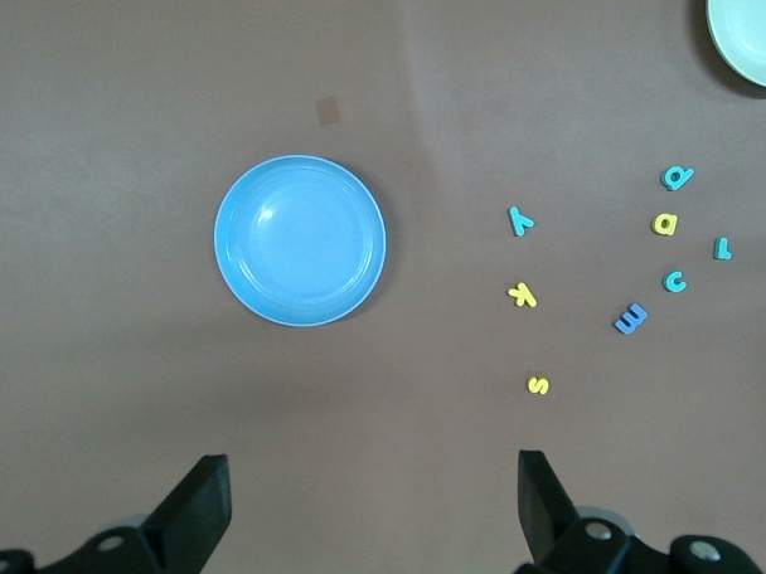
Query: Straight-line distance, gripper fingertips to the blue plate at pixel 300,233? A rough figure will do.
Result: 444 millimetres
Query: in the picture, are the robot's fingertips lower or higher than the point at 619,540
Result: higher
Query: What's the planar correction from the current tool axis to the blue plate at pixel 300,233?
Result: 117 millimetres left; 77 millimetres up
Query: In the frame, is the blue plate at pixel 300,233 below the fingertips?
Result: no
